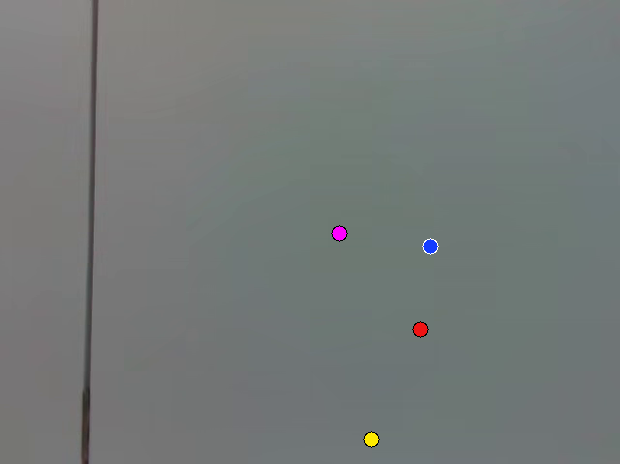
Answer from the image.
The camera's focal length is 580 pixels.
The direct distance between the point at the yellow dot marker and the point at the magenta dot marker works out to 133 mm.
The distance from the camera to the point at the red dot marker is 369 mm.
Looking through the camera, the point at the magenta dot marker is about 371 mm away.
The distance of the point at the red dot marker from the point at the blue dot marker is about 53 mm.
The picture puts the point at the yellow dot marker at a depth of 375 mm.
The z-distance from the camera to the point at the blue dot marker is 365 mm.
